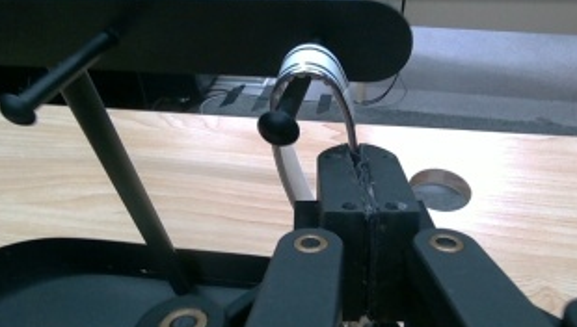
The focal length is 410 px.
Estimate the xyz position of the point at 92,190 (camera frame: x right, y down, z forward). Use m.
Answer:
(-0.167, 0.023, 0.361)

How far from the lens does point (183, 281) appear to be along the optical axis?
26.0 cm

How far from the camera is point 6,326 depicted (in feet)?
0.864

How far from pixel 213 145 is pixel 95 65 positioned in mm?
253

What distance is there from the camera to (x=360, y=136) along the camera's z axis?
1.256 feet

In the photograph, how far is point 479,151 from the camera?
353 mm

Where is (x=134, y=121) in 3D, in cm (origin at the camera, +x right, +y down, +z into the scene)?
(-15.9, -4.4, 43.5)

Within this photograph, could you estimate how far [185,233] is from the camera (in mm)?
312

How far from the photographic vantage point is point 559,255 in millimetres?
264

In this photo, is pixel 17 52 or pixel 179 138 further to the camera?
pixel 179 138

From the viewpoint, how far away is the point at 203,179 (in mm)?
357

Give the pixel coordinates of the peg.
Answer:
(278,121)

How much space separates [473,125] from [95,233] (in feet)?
4.747

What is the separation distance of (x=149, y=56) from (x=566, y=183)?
33.1 cm

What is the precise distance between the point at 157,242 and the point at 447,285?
200 millimetres

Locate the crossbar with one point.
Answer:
[159,30]

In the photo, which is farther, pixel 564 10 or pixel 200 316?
pixel 564 10

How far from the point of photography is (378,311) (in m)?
0.083

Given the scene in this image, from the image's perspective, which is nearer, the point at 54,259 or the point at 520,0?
the point at 54,259
